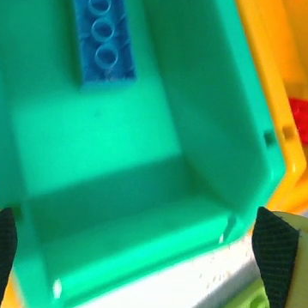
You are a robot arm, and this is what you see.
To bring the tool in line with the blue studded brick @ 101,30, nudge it left.
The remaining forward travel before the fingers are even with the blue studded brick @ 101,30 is 0.13 m.
